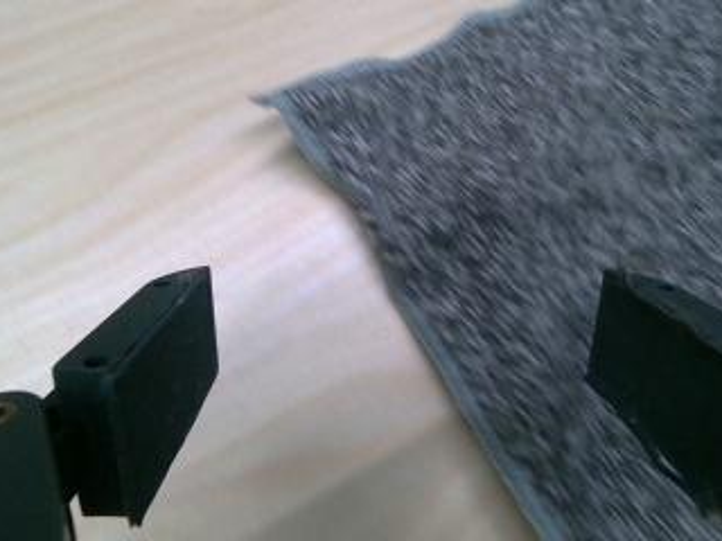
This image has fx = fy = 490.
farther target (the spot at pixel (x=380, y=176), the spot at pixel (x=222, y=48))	the spot at pixel (x=222, y=48)
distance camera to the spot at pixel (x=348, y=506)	12.1 cm
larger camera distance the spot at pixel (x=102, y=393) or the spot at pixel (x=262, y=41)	the spot at pixel (x=262, y=41)
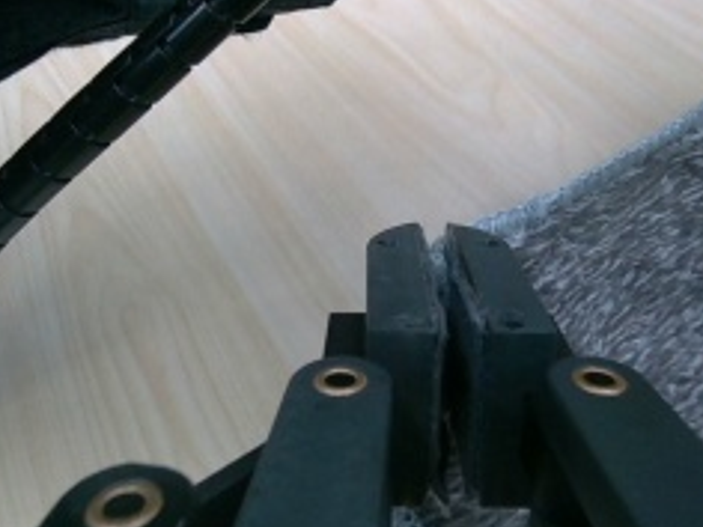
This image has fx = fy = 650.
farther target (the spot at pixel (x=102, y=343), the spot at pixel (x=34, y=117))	the spot at pixel (x=34, y=117)
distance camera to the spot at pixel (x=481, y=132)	26.8 cm
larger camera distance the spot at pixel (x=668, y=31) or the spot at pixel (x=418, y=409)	the spot at pixel (x=668, y=31)
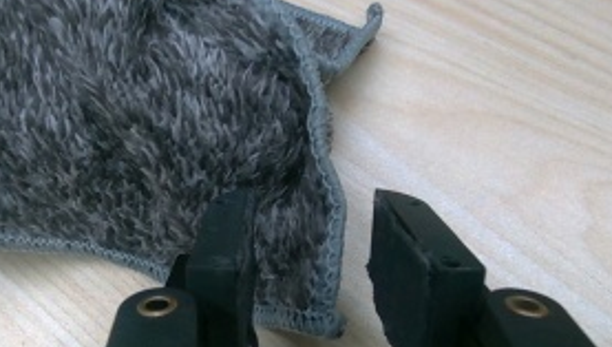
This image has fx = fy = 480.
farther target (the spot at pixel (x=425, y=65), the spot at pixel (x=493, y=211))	the spot at pixel (x=425, y=65)
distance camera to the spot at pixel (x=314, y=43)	15.8 cm
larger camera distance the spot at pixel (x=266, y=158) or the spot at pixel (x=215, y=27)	the spot at pixel (x=215, y=27)
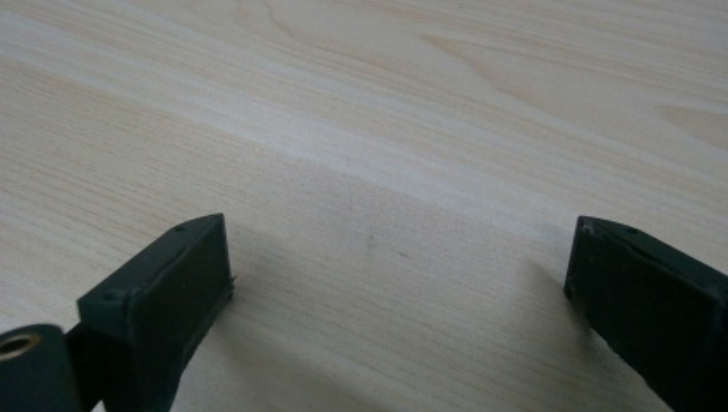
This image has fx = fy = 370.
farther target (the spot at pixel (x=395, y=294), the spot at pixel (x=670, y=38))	the spot at pixel (x=670, y=38)
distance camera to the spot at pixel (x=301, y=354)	9.3 cm
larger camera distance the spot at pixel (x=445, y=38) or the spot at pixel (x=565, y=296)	the spot at pixel (x=445, y=38)
